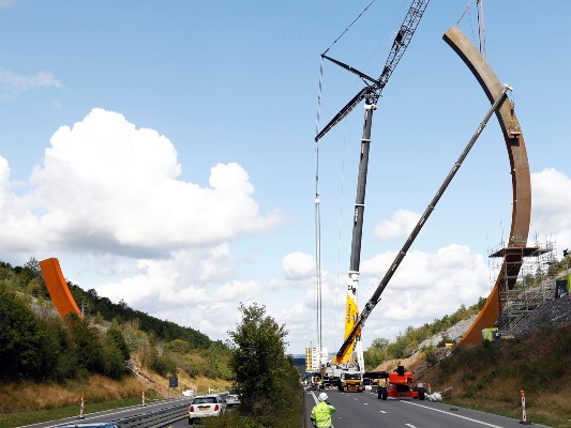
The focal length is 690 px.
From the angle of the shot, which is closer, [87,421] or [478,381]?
[87,421]

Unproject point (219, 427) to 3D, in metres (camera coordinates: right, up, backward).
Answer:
(-2.17, -6.98, -22.47)

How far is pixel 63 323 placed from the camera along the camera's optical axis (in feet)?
205

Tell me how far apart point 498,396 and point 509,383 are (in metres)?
1.70

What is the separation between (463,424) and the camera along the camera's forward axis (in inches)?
1109

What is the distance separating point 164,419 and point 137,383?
40960 millimetres

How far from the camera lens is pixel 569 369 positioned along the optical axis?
40473 mm

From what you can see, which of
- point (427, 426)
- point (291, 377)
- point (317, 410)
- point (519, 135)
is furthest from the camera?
point (519, 135)

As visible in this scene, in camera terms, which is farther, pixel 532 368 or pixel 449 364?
pixel 449 364

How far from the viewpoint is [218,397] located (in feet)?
111

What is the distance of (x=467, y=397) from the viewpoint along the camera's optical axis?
48625 millimetres

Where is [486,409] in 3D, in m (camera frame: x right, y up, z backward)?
(11.19, -10.86, -37.99)

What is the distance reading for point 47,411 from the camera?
4442cm

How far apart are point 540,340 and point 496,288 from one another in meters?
13.3

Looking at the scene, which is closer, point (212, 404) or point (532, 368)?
point (212, 404)

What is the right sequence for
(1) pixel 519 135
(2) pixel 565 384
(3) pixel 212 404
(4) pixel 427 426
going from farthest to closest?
(1) pixel 519 135
(2) pixel 565 384
(3) pixel 212 404
(4) pixel 427 426

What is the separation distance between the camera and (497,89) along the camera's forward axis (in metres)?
62.7

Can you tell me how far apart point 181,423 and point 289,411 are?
1068 cm

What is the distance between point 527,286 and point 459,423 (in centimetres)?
4383

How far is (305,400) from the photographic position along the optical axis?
48234mm

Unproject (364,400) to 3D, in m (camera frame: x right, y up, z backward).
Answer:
(5.59, -13.17, -48.30)

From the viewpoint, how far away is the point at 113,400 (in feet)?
200

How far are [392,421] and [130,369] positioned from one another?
5045 cm
